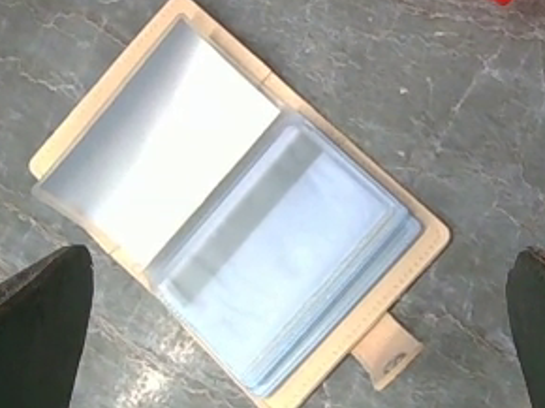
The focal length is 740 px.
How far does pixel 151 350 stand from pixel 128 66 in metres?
0.123

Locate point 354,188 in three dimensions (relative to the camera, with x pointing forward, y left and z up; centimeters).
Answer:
(28.9, -3.2, 0.6)

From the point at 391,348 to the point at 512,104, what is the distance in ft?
0.350

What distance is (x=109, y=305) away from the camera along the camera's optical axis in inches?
12.86

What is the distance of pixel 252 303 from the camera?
29.6 cm

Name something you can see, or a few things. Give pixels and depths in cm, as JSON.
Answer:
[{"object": "card holder", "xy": [237, 213], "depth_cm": 30.4}]

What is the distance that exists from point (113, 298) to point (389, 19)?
0.168 meters

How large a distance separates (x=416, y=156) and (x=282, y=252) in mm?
66

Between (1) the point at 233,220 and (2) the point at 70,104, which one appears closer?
(1) the point at 233,220

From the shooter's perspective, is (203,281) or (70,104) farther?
(70,104)

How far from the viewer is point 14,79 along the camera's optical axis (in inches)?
13.85

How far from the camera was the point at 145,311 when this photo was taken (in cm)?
32.2

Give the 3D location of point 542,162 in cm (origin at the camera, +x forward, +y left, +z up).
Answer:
(27.9, -10.4, 1.6)

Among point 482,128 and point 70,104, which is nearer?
point 482,128

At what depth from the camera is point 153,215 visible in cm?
31.3

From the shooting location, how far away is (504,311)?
0.279m

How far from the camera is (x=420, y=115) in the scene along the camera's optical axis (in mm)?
295

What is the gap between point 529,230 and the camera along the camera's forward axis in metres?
0.279
